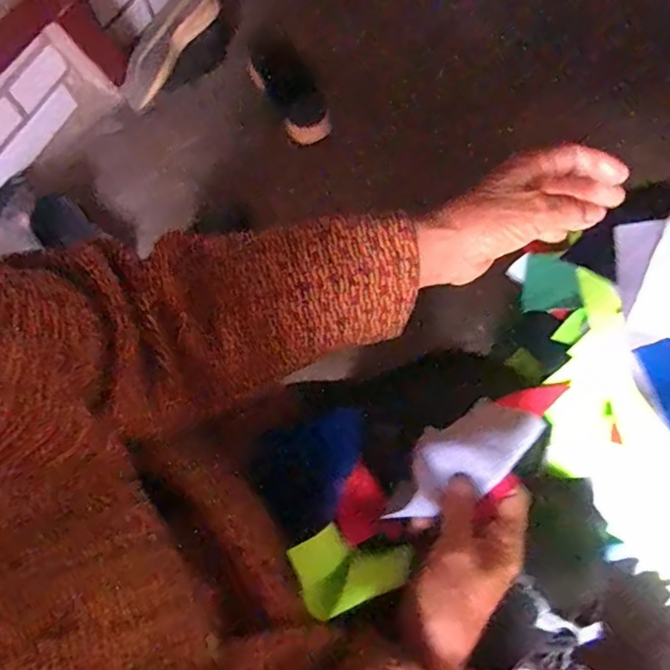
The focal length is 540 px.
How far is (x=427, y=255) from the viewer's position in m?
0.333

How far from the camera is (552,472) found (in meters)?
0.443

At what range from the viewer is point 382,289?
0.333m

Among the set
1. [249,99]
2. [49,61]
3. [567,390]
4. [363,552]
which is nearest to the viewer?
[363,552]

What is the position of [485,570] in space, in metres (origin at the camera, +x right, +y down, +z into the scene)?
(0.095, 0.149, 0.342)

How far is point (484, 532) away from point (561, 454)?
119 mm

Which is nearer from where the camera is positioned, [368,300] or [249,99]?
[368,300]

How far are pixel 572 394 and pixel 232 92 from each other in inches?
38.16

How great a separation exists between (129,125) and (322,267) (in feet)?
3.010

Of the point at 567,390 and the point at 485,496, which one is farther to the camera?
the point at 567,390

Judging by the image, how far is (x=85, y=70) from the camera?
96.2 cm

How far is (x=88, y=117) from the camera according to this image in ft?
3.319

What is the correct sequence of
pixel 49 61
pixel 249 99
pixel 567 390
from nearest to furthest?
pixel 567 390, pixel 49 61, pixel 249 99

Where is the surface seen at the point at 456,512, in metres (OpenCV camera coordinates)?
(0.085, 0.124, 0.378)

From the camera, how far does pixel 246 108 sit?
114.2 cm

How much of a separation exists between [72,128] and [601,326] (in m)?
0.989

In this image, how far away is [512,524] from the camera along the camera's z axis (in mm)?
361

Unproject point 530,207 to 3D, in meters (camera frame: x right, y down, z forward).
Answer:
(0.114, -0.074, 0.315)

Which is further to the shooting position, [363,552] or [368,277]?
[363,552]

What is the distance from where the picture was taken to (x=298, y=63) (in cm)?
111.4

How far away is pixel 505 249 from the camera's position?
33.2 centimetres

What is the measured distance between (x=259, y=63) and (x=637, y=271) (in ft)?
3.148

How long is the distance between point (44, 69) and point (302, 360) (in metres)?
0.865
